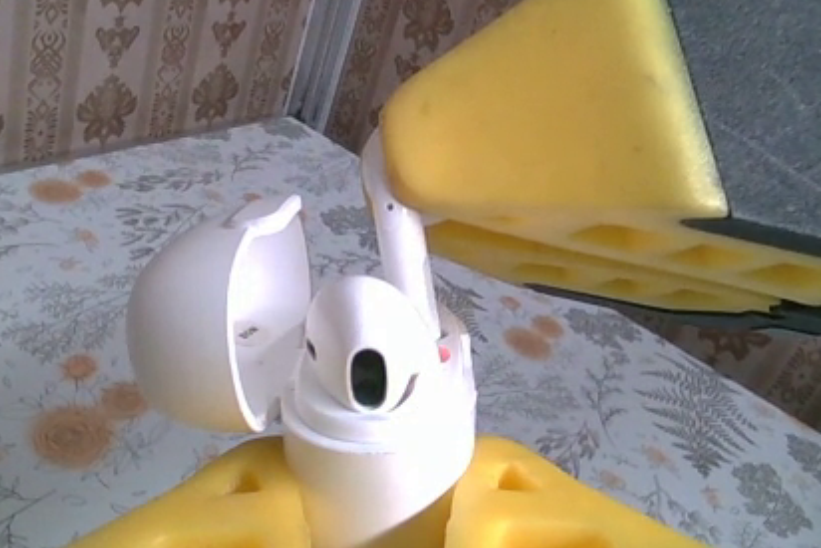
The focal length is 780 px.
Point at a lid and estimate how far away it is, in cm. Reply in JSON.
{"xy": [220, 301], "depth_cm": 7.5}
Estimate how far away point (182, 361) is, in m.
0.075
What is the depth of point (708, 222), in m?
0.082
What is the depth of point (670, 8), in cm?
8.5
